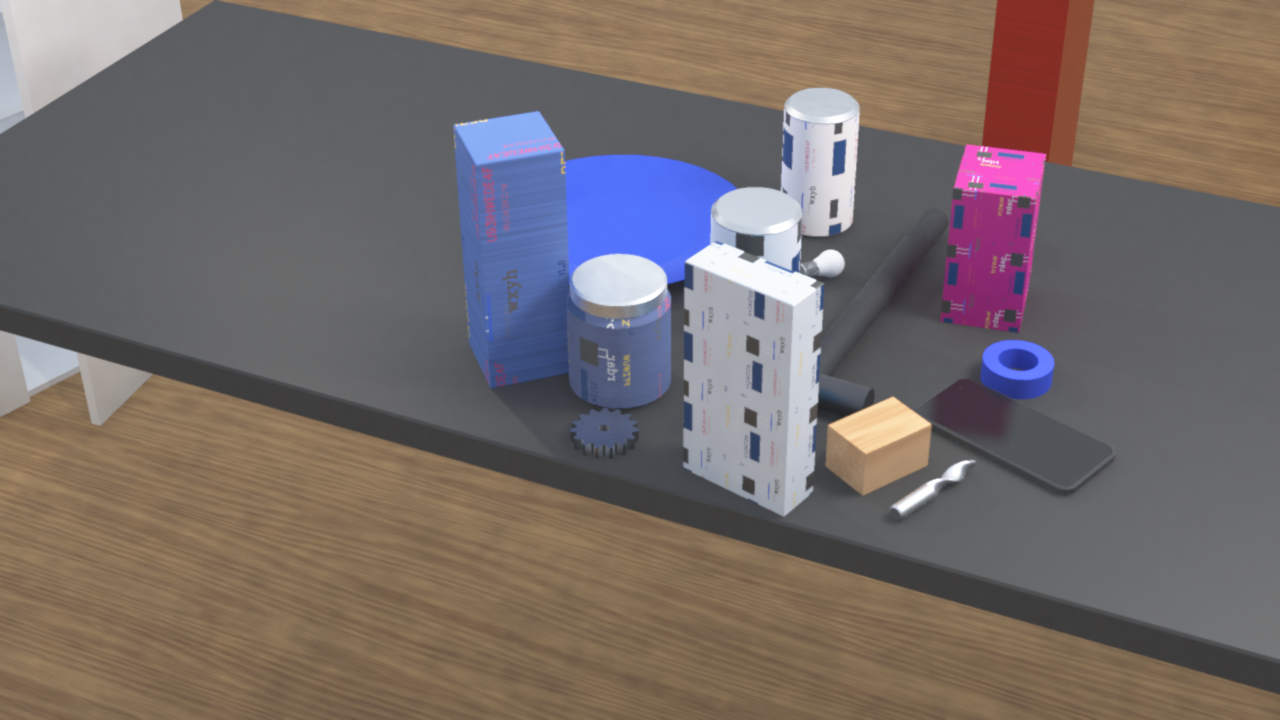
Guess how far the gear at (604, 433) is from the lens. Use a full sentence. Seen from the camera, the gear at (604, 433) lies at a depth of 1.42 meters.
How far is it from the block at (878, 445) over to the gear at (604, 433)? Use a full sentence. The Euclidean distance from the block at (878, 445) to the gear at (604, 433) measures 0.21 meters.
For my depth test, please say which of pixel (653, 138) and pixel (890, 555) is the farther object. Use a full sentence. Comparing pixel (653, 138) with pixel (890, 555), the object at greater depth is pixel (653, 138).
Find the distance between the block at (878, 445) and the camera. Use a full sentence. The distance from the camera to the block at (878, 445) comes out to 1.35 meters.
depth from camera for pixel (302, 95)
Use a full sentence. The photo places pixel (302, 95) at a depth of 1.93 meters.
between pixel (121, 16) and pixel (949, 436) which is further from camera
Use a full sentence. Given pixel (121, 16) and pixel (949, 436), the farther one from the lens is pixel (121, 16).
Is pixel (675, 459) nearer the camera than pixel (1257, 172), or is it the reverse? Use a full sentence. When pixel (675, 459) and pixel (1257, 172) are compared by distance to the camera, the closer is pixel (675, 459).
